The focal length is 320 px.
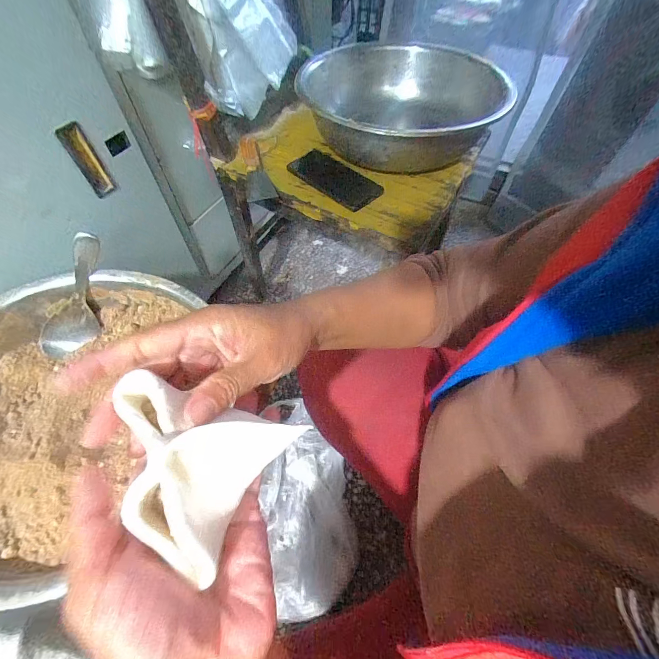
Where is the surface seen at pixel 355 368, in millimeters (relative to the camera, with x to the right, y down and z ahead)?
(33, 49, 404)

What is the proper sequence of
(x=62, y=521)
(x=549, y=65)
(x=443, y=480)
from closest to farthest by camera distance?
(x=443, y=480), (x=62, y=521), (x=549, y=65)

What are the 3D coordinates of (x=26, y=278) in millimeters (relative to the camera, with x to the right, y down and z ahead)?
(-465, -78, 492)

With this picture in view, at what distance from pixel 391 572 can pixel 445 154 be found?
0.76 metres

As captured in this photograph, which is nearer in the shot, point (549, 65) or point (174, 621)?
point (174, 621)

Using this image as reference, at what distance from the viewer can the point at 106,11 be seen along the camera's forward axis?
0.41m

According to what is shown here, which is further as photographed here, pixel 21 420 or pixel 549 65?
pixel 549 65

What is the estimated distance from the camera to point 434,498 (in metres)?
0.25

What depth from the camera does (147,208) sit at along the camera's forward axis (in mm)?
596

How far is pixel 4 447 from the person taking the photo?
1.214 ft

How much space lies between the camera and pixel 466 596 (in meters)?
0.20

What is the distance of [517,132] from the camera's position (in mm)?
949

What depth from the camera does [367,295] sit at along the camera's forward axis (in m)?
0.29

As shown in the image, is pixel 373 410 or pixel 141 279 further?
pixel 141 279

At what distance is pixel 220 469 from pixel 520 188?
126.7cm

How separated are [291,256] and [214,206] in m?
0.32

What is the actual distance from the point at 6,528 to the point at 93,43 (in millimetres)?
586

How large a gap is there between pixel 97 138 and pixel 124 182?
7.1 centimetres

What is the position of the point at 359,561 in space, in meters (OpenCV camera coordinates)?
(0.058, 0.439, 0.608)

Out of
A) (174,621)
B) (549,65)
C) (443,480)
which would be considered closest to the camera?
(174,621)

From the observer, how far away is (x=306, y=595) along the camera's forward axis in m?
0.55

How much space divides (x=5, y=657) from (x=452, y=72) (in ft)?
3.81

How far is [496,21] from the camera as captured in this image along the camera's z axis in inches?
79.02
